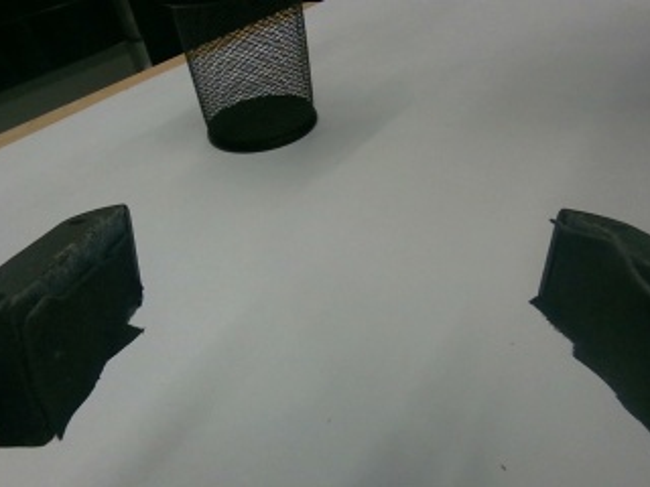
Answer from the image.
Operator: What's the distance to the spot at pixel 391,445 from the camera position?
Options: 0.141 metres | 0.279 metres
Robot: 0.141 metres
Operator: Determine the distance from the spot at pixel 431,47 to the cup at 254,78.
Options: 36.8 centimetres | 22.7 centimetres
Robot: 22.7 centimetres
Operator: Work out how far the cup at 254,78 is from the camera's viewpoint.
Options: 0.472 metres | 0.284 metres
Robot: 0.284 metres
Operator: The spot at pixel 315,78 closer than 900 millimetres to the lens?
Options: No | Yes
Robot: Yes
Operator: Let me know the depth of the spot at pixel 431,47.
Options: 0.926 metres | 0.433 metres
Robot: 0.433 metres
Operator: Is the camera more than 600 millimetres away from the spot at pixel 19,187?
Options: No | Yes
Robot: No
